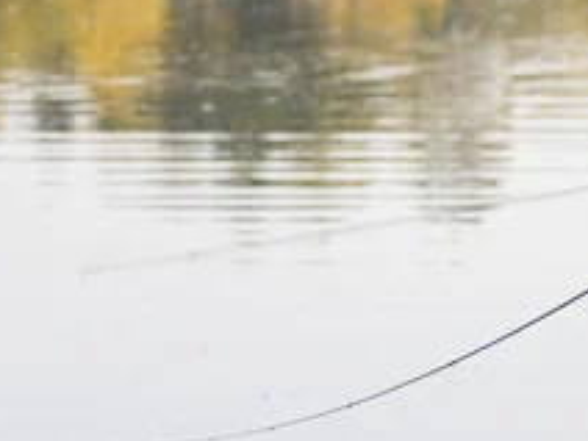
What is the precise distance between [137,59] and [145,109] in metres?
5.38

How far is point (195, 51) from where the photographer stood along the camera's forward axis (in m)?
45.8

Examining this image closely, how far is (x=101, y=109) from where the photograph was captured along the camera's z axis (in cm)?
3881

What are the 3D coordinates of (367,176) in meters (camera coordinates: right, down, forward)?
(0.41, -0.25, 33.07)

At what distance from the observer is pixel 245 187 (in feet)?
106

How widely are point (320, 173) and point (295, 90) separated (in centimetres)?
779

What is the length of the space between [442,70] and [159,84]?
8.09ft

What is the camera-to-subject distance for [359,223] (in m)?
29.9

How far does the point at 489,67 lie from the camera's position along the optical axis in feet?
142

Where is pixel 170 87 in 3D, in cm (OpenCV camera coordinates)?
(-87, -94, 4133)

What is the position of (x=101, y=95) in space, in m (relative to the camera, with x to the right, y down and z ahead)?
(-1.32, -0.85, 40.28)

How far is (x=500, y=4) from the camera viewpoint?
52844 millimetres

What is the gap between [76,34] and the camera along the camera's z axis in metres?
48.1

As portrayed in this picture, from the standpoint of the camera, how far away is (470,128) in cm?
3631

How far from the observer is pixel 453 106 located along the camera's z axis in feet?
126
